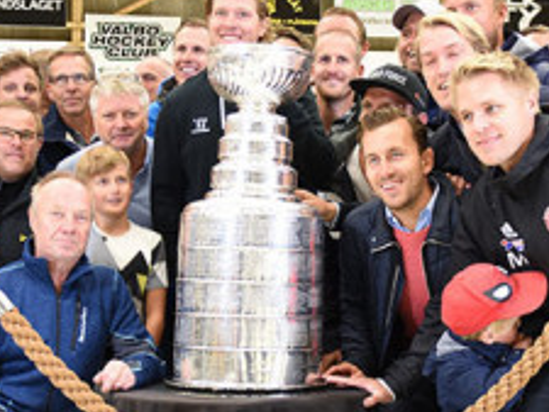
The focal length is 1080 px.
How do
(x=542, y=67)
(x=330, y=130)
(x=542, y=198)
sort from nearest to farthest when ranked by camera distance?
(x=542, y=198), (x=542, y=67), (x=330, y=130)

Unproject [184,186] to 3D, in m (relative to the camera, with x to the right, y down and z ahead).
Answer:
(-0.32, -0.07, 3.78)

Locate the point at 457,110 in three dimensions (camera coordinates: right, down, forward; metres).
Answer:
(0.50, -0.26, 2.96)

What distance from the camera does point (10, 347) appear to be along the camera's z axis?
125 inches

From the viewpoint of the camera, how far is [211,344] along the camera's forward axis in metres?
2.96

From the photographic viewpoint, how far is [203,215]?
3.00 m

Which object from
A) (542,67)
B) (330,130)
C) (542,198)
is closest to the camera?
(542,198)

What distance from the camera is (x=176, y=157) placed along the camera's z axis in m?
3.73

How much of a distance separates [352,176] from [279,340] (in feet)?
3.84

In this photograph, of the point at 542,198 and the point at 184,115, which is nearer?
the point at 542,198

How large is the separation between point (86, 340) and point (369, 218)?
94 cm

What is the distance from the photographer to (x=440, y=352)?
3.03m

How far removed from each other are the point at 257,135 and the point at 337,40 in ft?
4.03

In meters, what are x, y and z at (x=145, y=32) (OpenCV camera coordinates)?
(-1.64, -2.19, 13.67)

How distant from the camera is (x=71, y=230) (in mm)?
3163

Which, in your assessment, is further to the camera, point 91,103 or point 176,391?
point 91,103

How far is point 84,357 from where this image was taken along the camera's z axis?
3.20m

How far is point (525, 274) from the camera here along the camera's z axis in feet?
9.28

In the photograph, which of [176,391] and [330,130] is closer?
[176,391]

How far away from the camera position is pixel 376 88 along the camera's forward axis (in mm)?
3851

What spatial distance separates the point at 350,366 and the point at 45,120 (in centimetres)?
218

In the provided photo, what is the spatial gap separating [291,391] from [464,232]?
654mm

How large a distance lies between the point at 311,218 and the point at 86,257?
0.85 meters
